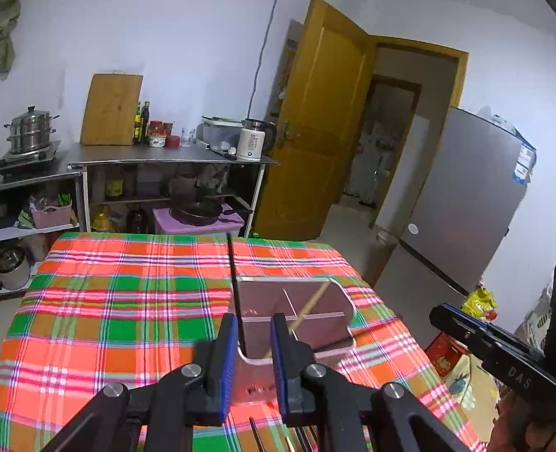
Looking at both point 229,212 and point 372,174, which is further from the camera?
point 372,174

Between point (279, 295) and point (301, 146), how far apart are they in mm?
1584

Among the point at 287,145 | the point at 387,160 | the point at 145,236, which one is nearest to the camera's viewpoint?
the point at 145,236

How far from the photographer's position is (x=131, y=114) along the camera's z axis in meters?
1.215

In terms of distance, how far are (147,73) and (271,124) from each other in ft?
2.715

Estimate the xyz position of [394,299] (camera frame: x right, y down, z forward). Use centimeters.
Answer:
(65.0, 38.4, 127.0)

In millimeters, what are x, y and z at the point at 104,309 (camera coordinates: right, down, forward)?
(-272, 126, 322)

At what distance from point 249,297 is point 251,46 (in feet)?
5.954

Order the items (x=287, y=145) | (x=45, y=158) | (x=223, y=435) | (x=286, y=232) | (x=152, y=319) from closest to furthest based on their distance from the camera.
(x=223, y=435) → (x=152, y=319) → (x=45, y=158) → (x=287, y=145) → (x=286, y=232)

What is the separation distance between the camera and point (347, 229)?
292.1 cm

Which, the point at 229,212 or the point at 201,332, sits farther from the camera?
the point at 229,212

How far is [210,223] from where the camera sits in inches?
58.14

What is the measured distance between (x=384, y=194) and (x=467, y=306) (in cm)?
215.1

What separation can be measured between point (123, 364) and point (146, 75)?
1558 millimetres

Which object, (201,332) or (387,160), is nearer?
(201,332)

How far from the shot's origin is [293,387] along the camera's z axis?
0.067 metres

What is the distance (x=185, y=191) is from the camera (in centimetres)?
159.3

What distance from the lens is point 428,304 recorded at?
3.629 ft

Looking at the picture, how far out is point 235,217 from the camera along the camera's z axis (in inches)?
64.75

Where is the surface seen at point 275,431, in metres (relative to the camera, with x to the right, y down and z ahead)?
(0.003, 0.255, 0.246)

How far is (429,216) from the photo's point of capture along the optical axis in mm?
1116

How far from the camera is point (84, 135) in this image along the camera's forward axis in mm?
1110

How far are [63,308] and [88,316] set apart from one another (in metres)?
0.052
